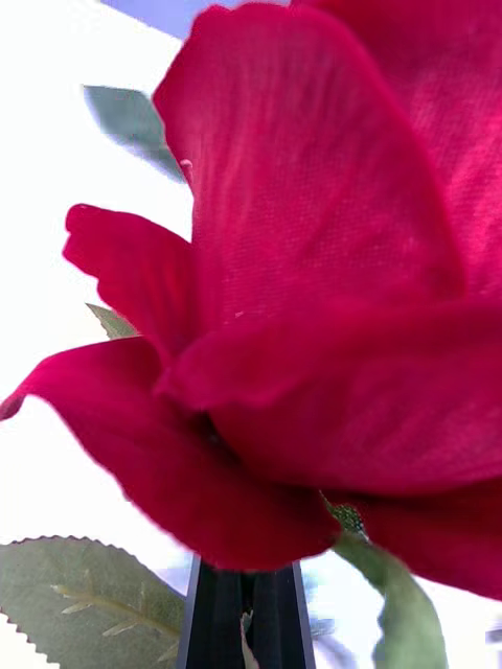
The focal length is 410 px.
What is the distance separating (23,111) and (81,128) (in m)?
0.035

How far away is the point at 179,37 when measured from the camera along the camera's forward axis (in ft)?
1.105

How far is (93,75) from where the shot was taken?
0.289 m

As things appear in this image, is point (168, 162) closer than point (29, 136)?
No

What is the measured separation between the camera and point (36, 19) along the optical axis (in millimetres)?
271

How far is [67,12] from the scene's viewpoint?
28.4cm

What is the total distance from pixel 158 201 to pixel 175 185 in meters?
0.021

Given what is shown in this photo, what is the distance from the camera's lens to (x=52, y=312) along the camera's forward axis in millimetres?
255

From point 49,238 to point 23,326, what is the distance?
0.059m

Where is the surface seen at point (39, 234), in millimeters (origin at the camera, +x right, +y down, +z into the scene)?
(-132, -63, 256)

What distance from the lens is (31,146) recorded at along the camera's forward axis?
25.9 centimetres

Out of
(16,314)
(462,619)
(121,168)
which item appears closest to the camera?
(16,314)

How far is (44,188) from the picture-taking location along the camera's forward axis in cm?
26.1

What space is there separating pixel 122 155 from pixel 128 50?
8.7 cm

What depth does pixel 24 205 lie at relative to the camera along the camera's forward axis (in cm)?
25.3

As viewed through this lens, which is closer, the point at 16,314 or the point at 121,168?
the point at 16,314

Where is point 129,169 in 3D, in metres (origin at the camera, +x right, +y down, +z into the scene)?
(-0.087, -0.120, 0.297)

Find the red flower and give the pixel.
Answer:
[314, 314]
